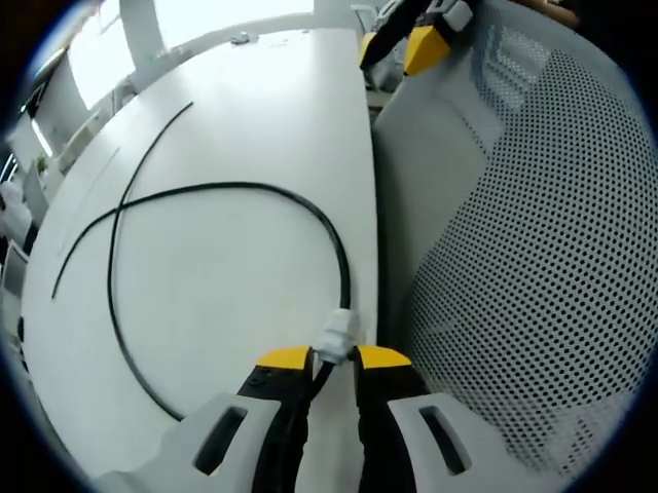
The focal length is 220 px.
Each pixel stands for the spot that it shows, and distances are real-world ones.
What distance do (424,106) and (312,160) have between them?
132 millimetres

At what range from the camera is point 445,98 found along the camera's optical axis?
0.469 feet

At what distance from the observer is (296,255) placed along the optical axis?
167 millimetres

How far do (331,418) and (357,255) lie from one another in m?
0.123

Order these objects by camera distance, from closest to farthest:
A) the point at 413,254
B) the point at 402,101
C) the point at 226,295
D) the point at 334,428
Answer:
the point at 334,428 < the point at 226,295 < the point at 413,254 < the point at 402,101

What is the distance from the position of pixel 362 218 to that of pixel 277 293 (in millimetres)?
93

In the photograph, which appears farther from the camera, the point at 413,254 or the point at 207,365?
the point at 413,254

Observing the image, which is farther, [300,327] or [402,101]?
[402,101]

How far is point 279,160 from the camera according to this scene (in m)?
0.217

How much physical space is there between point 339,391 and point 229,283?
0.372 ft

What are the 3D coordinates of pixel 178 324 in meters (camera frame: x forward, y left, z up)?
(0.137, 0.126, -0.062)

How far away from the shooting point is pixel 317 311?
14.8 cm

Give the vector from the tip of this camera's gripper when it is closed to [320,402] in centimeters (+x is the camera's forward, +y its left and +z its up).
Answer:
(0.3, 1.2, -4.4)

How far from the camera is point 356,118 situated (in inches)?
10.20

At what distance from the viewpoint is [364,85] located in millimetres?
325

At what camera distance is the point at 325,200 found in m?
0.191

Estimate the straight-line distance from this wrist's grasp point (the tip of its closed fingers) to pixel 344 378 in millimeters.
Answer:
30

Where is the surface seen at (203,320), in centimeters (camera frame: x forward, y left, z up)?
(14.0, 10.0, -5.6)

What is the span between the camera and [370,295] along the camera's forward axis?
0.153 meters

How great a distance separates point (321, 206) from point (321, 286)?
2.80 inches

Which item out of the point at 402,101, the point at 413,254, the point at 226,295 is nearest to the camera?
the point at 226,295

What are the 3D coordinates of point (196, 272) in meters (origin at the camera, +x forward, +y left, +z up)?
(0.158, 0.115, -0.021)

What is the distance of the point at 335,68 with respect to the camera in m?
0.384

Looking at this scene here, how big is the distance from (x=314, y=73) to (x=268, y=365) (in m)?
0.516

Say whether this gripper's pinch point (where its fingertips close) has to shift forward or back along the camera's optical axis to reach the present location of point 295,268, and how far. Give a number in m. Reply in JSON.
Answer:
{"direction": "forward", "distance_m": 0.046}

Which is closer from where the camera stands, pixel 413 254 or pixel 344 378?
pixel 344 378

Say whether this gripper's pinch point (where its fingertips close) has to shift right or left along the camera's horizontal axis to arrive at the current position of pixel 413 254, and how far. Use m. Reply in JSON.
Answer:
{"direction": "right", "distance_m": 0.064}
